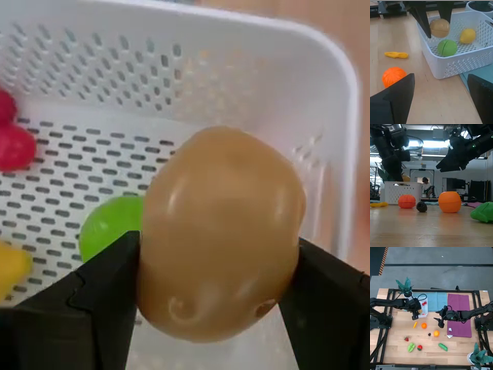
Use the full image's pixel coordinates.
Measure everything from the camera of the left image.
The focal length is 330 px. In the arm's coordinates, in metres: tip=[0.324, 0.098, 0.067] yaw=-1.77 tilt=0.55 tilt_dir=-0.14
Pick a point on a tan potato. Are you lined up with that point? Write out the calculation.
Tan potato: at (219, 234)
Where the gripper would land: (209, 246)
Offset right in the image ≈ 0.001 m
Offset up in the image ≈ 0.001 m
Image right, in the arm's axes = (cos(yaw), sin(yaw)) = (cos(-1.77), sin(-1.77)) = (-0.198, -0.980)
Image up, in the arm's axes = (-sin(yaw), cos(yaw)) = (0.980, -0.198)
Move = offset right × image right + offset up × image up = 0.001 × (-0.198, -0.980) + 0.001 × (0.980, -0.198) = (0.001, -0.001) m
Target = tip + move = (0.324, 0.098) + (0.001, -0.001) = (0.325, 0.097) m
Length of the move = √(0.001² + (-0.001)²) = 0.001 m
Lined up (within 0.02 m)? 0.001 < 0.02, so yes
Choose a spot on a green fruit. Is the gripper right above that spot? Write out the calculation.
Green fruit: at (109, 224)
Where the gripper would land: (209, 246)
Offset right in the image ≈ -0.041 m
Offset up in the image ≈ 0.010 m
Image right, in the arm's axes = (cos(yaw), sin(yaw)) = (cos(-1.77), sin(-1.77)) = (-0.198, -0.980)
Image up, in the arm's axes = (-sin(yaw), cos(yaw)) = (0.980, -0.198)
Move = offset right × image right + offset up × image up = -0.041 × (-0.198, -0.980) + 0.010 × (0.980, -0.198) = (0.018, 0.038) m
Target = tip + move = (0.324, 0.098) + (0.018, 0.038) = (0.342, 0.136) m
Length of the move = √(0.018² + 0.038²) = 0.042 m
Lined up (within 0.02 m)? 0.042 ≥ 0.02, so no
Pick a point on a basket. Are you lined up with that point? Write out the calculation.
Basket: at (330, 93)
Where the gripper would land: (209, 246)
Offset right in the image ≈ 0.046 m
Offset up in the image ≈ 0.055 m
Image right, in the arm's axes = (cos(yaw), sin(yaw)) = (cos(-1.77), sin(-1.77)) = (-0.198, -0.980)
Image up, in the arm's axes = (-sin(yaw), cos(yaw)) = (0.980, -0.198)
Move = offset right × image right + offset up × image up = 0.046 × (-0.198, -0.980) + 0.055 × (0.980, -0.198) = (0.045, -0.056) m
Target = tip + move = (0.324, 0.098) + (0.045, -0.056) = (0.369, 0.042) m
Length of the move = √(0.045² + (-0.056)²) = 0.072 m
Lined up (within 0.02 m)? 0.072 ≥ 0.02, so no
